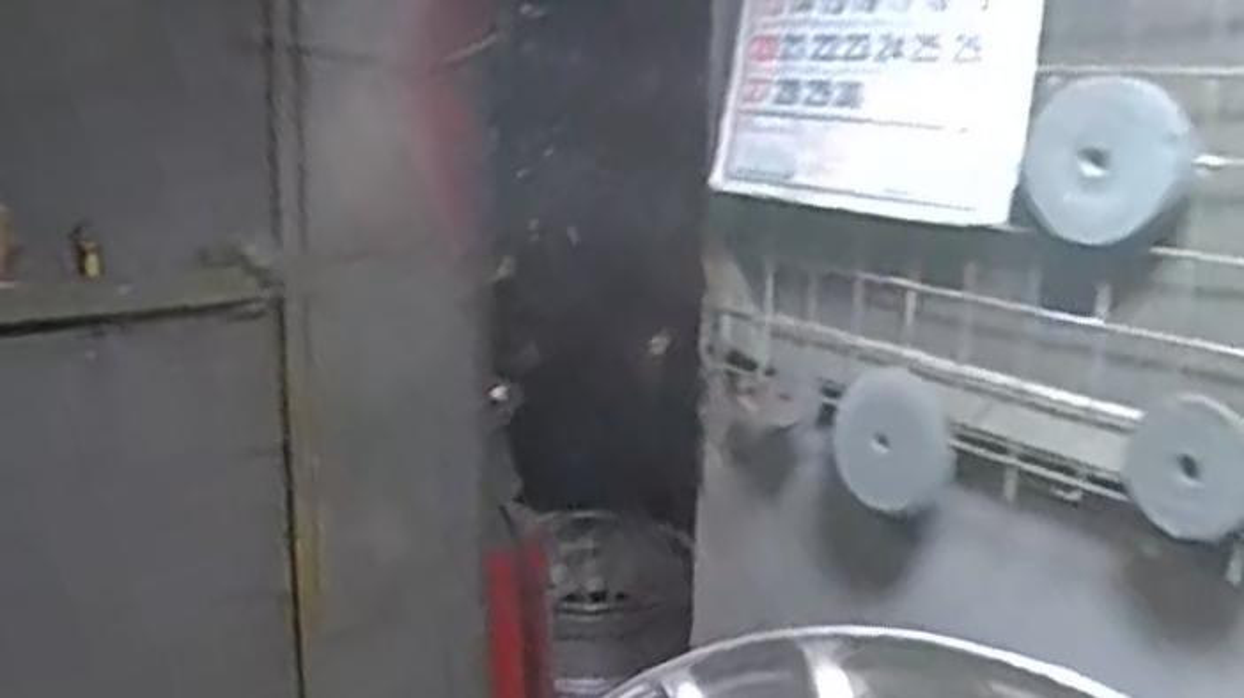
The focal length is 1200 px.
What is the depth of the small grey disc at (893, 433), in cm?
92.7
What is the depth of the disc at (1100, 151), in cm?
74.8
